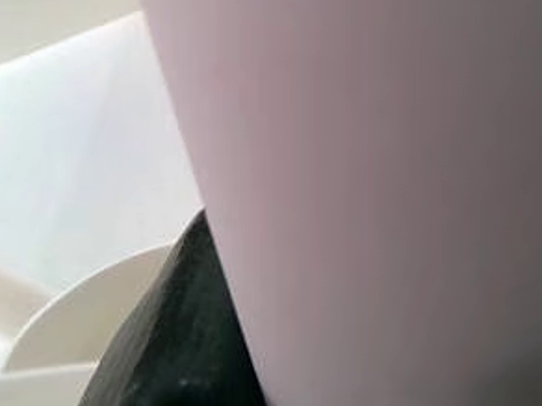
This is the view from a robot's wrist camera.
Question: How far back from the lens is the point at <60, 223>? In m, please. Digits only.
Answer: 0.204

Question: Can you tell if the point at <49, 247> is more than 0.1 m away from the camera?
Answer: yes

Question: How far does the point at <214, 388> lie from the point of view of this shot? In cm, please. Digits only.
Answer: 6.0

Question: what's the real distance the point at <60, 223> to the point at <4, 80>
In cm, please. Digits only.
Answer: 8.3

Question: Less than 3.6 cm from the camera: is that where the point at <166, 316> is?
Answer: no

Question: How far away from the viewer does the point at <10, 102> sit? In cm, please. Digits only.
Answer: 25.2

